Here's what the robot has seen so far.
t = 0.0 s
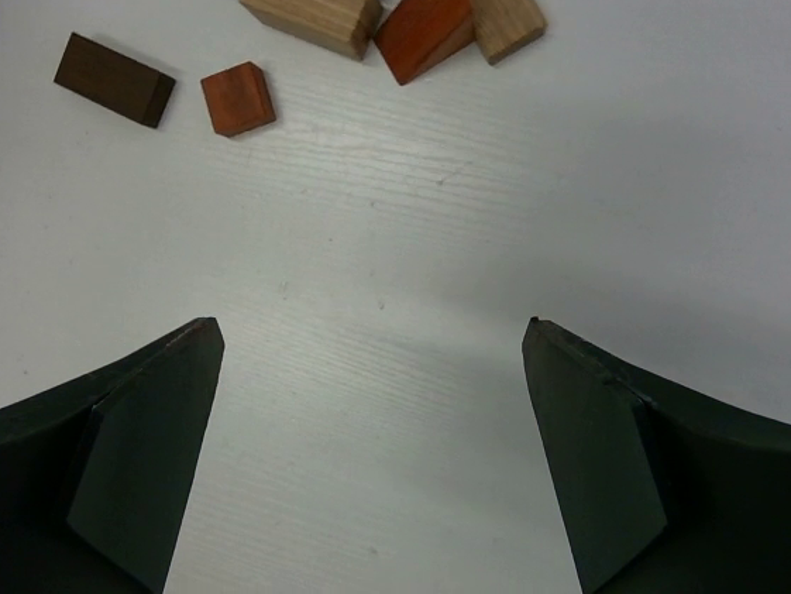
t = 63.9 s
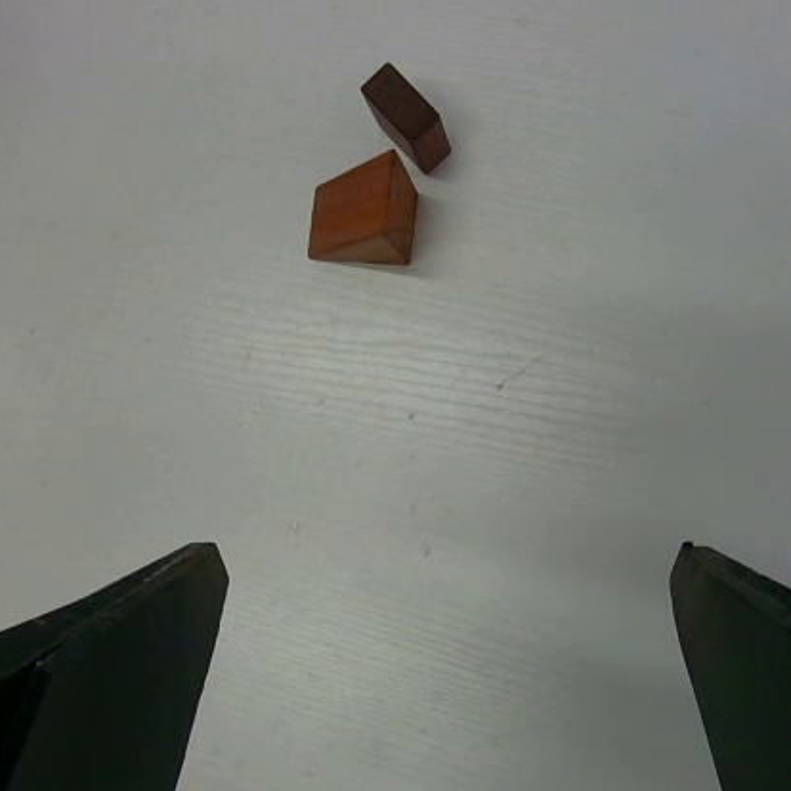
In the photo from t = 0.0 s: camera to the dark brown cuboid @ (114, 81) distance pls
around 29.0 centimeters
